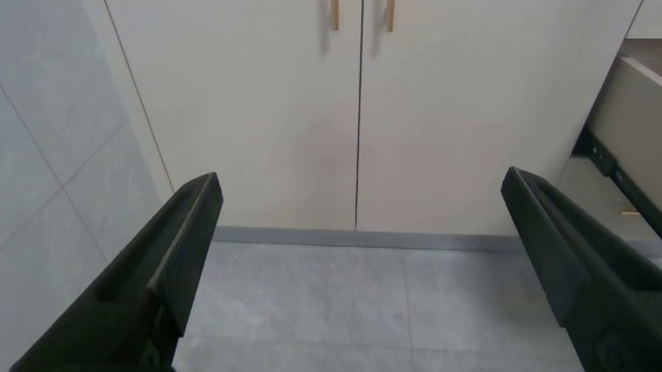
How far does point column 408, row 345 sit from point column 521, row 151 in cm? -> The Euclidean distance from point column 521, row 151 to point column 408, row 345 measures 44.2 cm.
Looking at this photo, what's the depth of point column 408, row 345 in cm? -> Point column 408, row 345 is at a depth of 76.1 cm.
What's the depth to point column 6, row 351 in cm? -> Relative to the camera, point column 6, row 351 sits at a depth of 46.1 cm.
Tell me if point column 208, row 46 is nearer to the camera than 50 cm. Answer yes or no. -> No.
